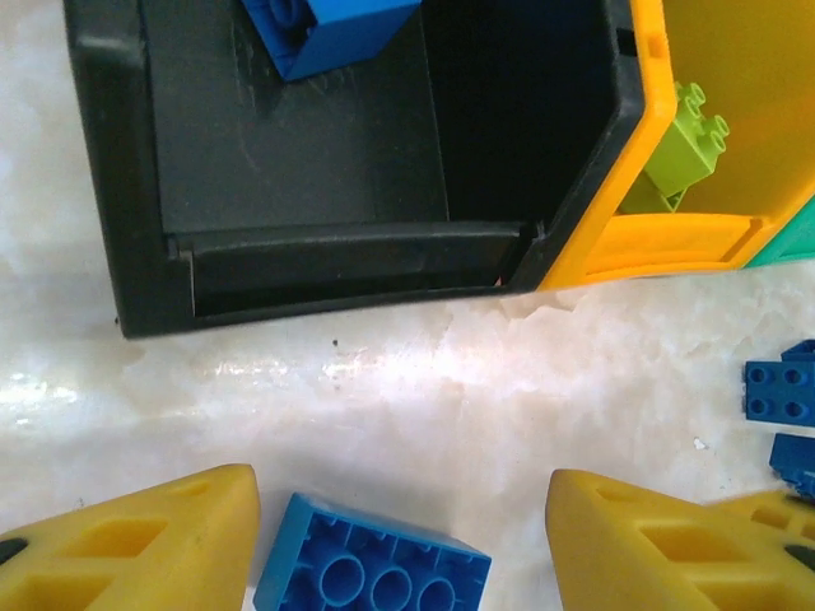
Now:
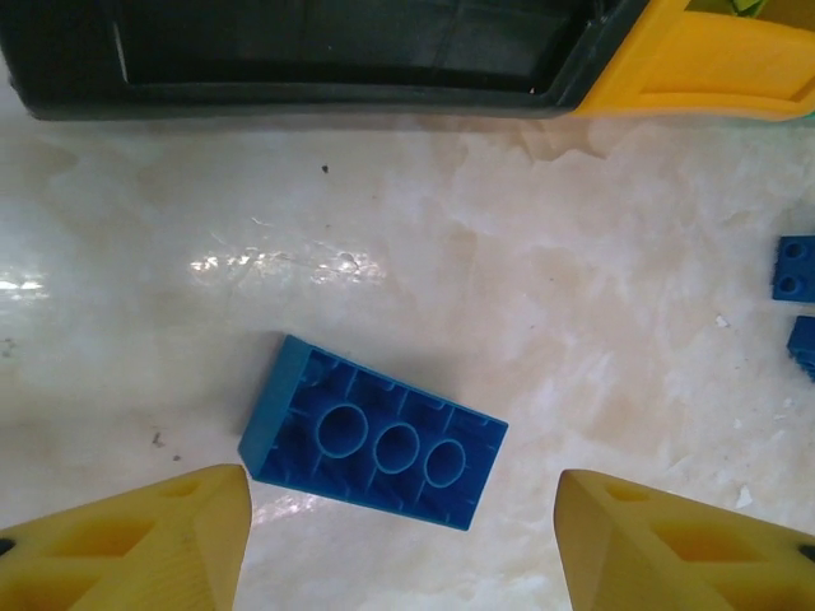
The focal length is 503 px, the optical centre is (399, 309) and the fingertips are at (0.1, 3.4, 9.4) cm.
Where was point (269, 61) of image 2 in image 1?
[293, 288]
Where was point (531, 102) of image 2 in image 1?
[497, 291]
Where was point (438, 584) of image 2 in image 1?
out of view
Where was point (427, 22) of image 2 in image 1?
[411, 252]
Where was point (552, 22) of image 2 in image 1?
[506, 238]
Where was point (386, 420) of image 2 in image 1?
[381, 565]
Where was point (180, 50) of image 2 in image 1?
[232, 291]
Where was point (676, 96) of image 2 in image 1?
[619, 270]
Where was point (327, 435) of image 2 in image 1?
[330, 586]
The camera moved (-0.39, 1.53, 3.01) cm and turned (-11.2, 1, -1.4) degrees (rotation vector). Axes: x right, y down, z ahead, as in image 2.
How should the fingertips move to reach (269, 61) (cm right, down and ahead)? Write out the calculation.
Same point in image 1: (293, 288)
Lens distortion: small
Without the rotation = (293, 288) rotated by (11.2, -1, 1.4) degrees = (282, 184)
Shift in y = 184 - 61 = 123 px
Pixels from centre = 184 - 309 = -125 px
Depth = (focal length · move down - pixels from centre · move ahead) / shift = (503 · 1.53 - (-125) · 3.01) / 123 = (769.59 - (-376.25)) / 123 = 1145.84 / 123 = 9.3 cm
Right of the camera = (x - centre x) · depth / focal length = (269 - 399) · 9.3 / 503 = -2.4 cm
Down from the camera = (y - centre y) · depth / focal length = (61 - 309) · 9.3 / 503 = -4.6 cm
From the fingertips = (right, down, depth) - fingertips = (-2.4, -4.6, 9.3) - (0.1, 3.4, 9.4) = (-2.5, -8.0, -0.1) cm
Is that point where the fingertips would close? no
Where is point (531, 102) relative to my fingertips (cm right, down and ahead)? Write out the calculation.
Same point in image 1: (497, 291)
Lens distortion: small
Without the rotation = (497, 291) rotated by (11.2, -1, 1.4) degrees = (492, 193)
Shift in y = 193 - 102 = 91 px
Pixels from centre = 193 - 309 = -116 px
Depth = (focal length · move down - pixels from centre · move ahead) / shift = (503 · 1.53 - (-116) · 3.01) / 91 = (769.59 - (-349.16)) / 91 = 1118.75 / 91 = 12.3 cm
Right of the camera = (x - centre x) · depth / focal length = (531 - 399) · 12.3 / 503 = 3.2 cm
Down from the camera = (y - centre y) · depth / focal length = (102 - 309) · 12.3 / 503 = -5.1 cm
From the fingertips = (right, down, depth) - fingertips = (3.2, -5.1, 12.3) - (0.1, 3.4, 9.4) = (3.1, -8.5, 2.9) cm
Is that point where the fingertips would close? no
